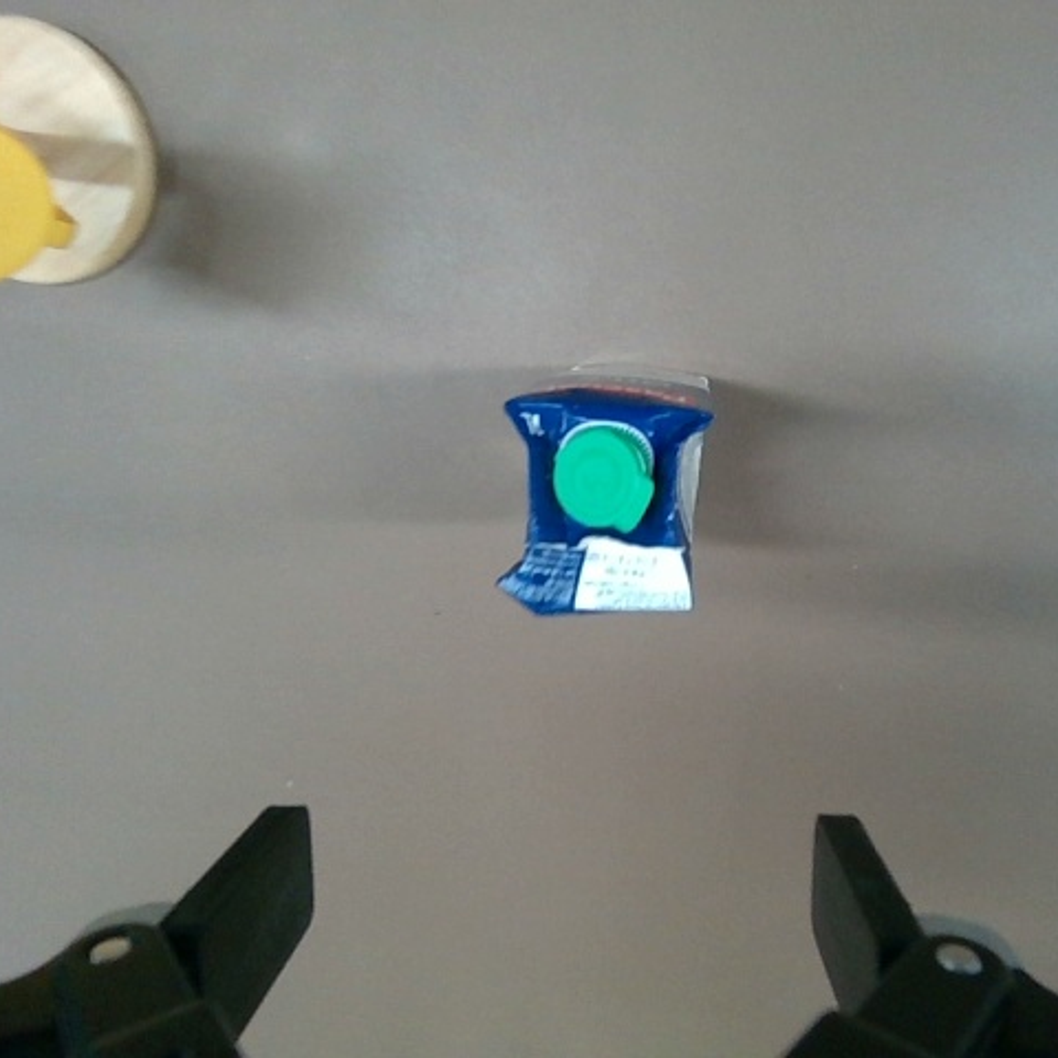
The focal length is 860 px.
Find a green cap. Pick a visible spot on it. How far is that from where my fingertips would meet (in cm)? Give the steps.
Where the fingertips would meet: at (563, 861), depth ≈ 16.4 cm
Green cap: at (602, 472), depth ≈ 26.9 cm
Ahead = object depth - fingertip depth = 26.9 - 16.4 = 10.5 cm
Right of the fingertips ≈ 0.6 cm
Down from the fingertips ≈ -8.3 cm
Distance = sqrt(ahead^2 + right^2 + down^2) = sqrt(10.5^2 + 0.6^2 + (-8.3)^2) = 13.4 cm
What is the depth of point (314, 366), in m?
0.47
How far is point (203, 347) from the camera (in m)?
0.47
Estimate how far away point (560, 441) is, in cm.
27.8
